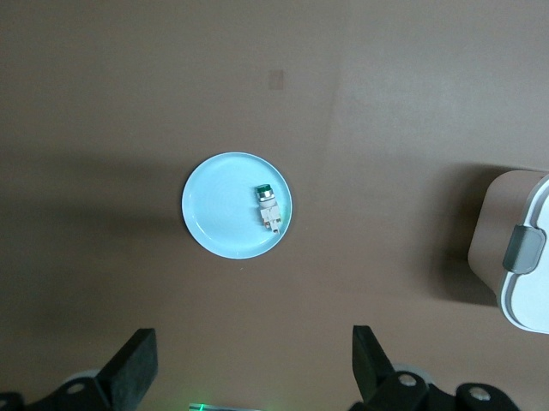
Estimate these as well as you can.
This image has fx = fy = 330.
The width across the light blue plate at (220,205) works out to 18.6 centimetres.
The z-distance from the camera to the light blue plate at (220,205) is 57.0 centimetres.
